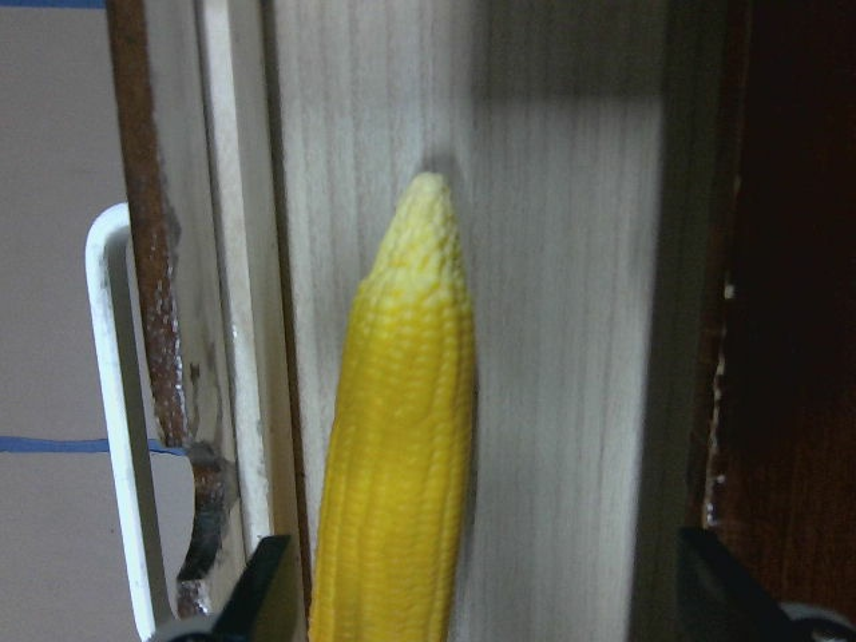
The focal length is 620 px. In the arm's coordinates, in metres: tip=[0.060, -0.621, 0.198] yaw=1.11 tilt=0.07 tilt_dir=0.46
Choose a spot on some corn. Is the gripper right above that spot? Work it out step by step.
Corn: at (403, 443)
Going straight down, the gripper lands at: (462, 478)
Error right in the image ≈ -0.019 m
Error up in the image ≈ 0.016 m
Image right, in the arm's axes = (cos(yaw), sin(yaw)) = (cos(1.11), sin(1.11)) = (0.445, 0.896)
Image up, in the arm's axes = (-sin(yaw), cos(yaw)) = (-0.896, 0.445)
Move = error right × image right + error up × image up = -0.019 × (0.445, 0.896) + 0.016 × (-0.896, 0.445) = (-0.023, -0.010) m
New position = tip + move = (0.060, -0.621) + (-0.023, -0.010) = (0.037, -0.631) m
Distance to move = √((-0.023)² + (-0.010)²) = 0.025 m
Lined up (within 0.02 m)? 0.025 ≥ 0.02, so no
